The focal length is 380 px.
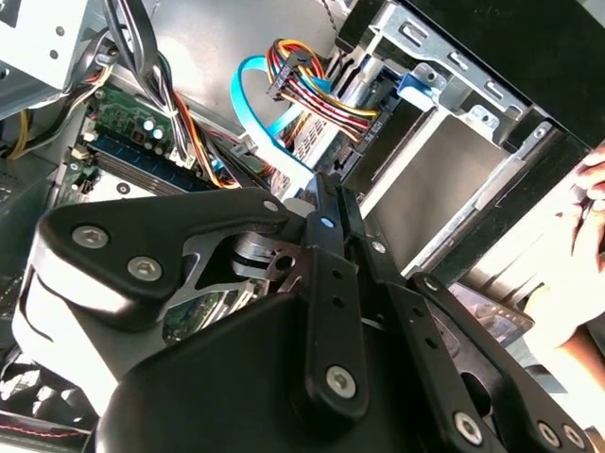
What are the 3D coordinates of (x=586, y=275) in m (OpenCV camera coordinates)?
(0.301, 0.054, 0.391)

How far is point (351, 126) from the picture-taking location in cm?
17.5

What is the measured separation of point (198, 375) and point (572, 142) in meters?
0.188

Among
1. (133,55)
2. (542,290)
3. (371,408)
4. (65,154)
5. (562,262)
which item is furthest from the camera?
(542,290)

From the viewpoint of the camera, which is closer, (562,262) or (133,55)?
(133,55)

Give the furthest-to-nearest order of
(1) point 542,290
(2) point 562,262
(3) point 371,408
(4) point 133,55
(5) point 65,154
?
1. (1) point 542,290
2. (2) point 562,262
3. (5) point 65,154
4. (4) point 133,55
5. (3) point 371,408

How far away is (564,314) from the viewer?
455 mm

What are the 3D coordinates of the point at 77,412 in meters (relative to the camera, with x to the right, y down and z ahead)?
(-0.189, 0.159, 0.311)

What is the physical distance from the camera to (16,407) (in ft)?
0.961

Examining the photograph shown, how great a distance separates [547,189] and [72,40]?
0.223 metres

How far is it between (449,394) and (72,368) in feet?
0.242

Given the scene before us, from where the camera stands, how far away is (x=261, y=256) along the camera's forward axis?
113mm

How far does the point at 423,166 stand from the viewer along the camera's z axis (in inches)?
11.36

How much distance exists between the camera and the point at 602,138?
16.8 cm

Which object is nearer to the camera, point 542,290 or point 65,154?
point 65,154

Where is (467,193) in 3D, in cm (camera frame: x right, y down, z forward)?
(9.9, -1.8, 22.2)

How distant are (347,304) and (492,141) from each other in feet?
0.464

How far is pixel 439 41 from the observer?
0.149 meters

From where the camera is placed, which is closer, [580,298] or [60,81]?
[60,81]

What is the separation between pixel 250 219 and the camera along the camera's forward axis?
104 millimetres

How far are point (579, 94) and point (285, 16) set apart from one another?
217mm

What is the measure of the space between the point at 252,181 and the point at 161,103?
8.2cm

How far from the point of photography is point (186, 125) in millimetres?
261
